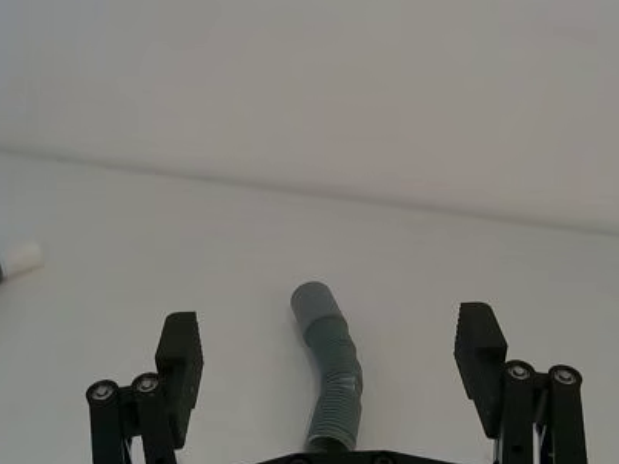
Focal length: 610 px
[request] Guess how far point column 357, row 86 is from the lens. Round it.
[reply] 44 cm
[request] need distance point column 357, row 86 to point column 542, row 135
Round it.
[reply] 13 cm
[request] Is it the case that point column 275, row 423 lies farther from the camera than point column 131, row 194? Answer yes or no.
[reply] no
[request] Tell me how far into the scene point column 214, row 335 sits, measured from the camera. Round it.
[reply] 35 cm
